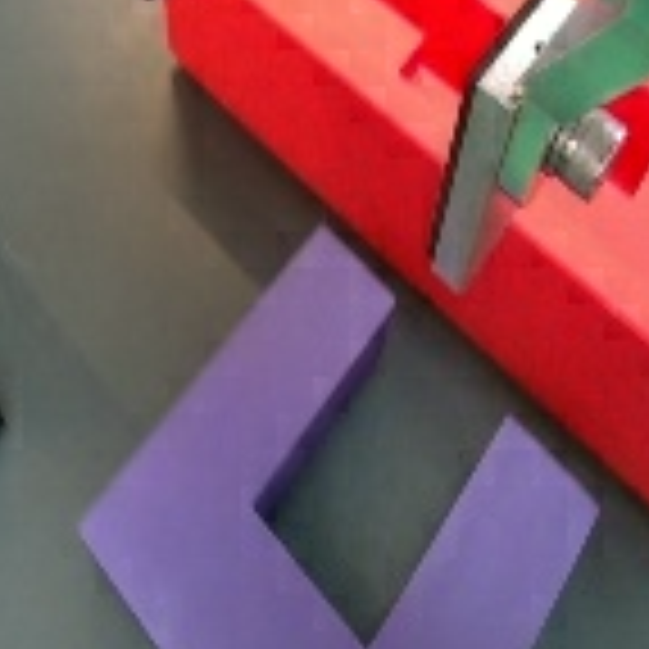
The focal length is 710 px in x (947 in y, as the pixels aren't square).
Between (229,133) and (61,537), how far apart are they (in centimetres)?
12.7

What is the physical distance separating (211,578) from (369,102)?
0.369 feet

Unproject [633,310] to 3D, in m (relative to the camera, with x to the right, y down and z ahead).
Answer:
(0.082, -0.003, 0.196)

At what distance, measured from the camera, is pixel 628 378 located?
0.677 ft

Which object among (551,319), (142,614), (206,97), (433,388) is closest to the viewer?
(142,614)

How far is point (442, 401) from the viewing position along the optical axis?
24.1 centimetres

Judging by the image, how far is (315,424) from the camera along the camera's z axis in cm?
21.1

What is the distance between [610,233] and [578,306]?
0.018m

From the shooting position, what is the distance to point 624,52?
3.88 inches

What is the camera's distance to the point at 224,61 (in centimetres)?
25.5

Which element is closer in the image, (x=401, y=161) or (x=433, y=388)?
(x=401, y=161)

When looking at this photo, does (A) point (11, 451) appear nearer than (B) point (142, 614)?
No

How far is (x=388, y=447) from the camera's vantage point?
0.233m

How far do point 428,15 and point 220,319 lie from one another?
0.388 feet

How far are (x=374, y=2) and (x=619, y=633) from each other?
0.533ft

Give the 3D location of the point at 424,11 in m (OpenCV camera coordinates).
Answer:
(0.038, -0.090, 0.267)

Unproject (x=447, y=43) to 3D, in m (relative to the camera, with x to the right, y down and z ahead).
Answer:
(0.047, -0.081, 0.269)

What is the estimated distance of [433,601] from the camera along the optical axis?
0.188 m

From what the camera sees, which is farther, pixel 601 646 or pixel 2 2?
pixel 2 2

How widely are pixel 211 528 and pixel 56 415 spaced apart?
7.0 centimetres

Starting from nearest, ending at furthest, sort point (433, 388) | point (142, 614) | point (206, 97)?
1. point (142, 614)
2. point (433, 388)
3. point (206, 97)

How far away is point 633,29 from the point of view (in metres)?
0.096

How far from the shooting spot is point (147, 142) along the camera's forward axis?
266 mm
